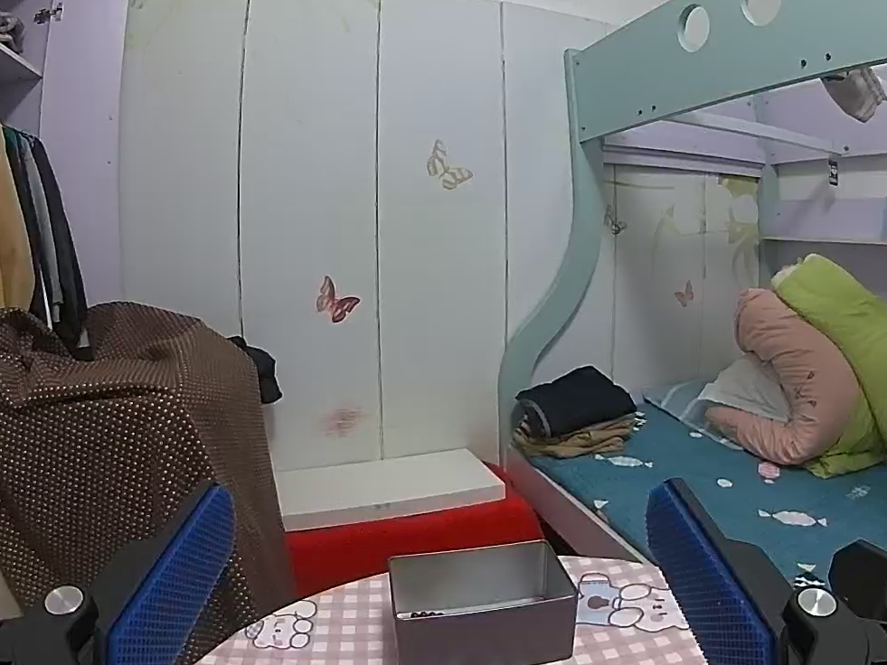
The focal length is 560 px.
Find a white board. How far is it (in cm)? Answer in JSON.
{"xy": [439, 73], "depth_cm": 160.7}
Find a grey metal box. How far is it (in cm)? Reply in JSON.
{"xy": [499, 628], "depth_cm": 38.7}
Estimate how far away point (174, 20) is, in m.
1.35
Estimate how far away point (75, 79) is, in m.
1.21
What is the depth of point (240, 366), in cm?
115.8
